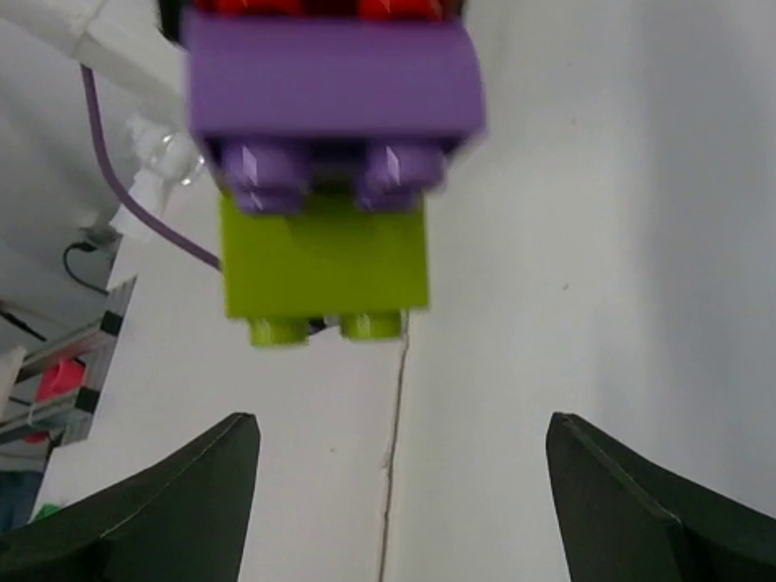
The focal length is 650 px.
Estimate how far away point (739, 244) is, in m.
0.347
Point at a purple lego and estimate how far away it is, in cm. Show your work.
Location: (296, 101)
Opposite edges: (191, 110), (483, 122)
Span in pixels = sqrt((483 - 191)^2 + (122 - 110)^2) = 292 px
Physical span ≈ 3.0 cm
Depth = focal length * physical span / span in pixels = 650 * 3.0 / 292 = 6.7 cm
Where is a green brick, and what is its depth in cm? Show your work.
Location: (337, 260)
Opposite edges: (223, 271), (427, 261)
Span in pixels = sqrt((427 - 223)^2 + (271 - 261)^2) = 204 px
Physical span ≈ 2.9 cm
Depth = focal length * physical span / span in pixels = 650 * 2.9 / 204 = 9.2 cm
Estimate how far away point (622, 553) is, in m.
0.101
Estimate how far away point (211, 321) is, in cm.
69.5
